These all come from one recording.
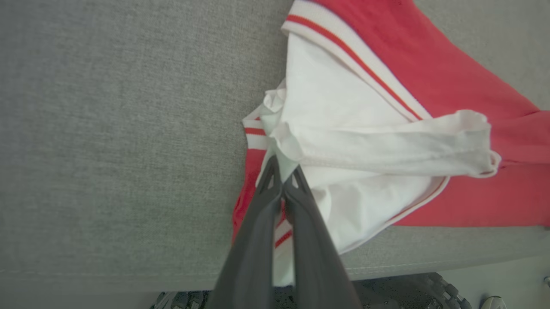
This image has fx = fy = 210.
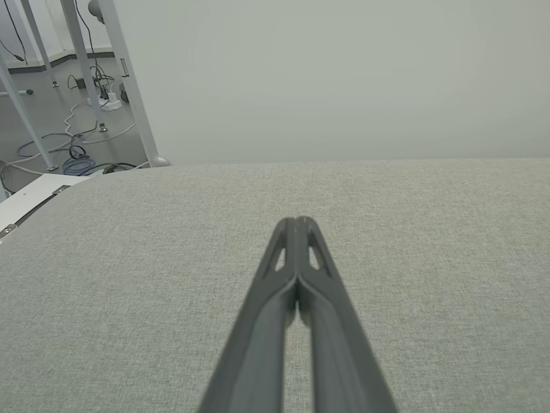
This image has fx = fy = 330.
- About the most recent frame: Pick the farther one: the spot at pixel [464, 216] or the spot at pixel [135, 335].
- The spot at pixel [464, 216].
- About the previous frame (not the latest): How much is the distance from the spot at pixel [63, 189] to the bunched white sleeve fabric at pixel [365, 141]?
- 16.8 cm.
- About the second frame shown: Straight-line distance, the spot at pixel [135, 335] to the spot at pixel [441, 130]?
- 62.7 cm.
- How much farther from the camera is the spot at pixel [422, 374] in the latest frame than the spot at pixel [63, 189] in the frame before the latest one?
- 11.7 cm.
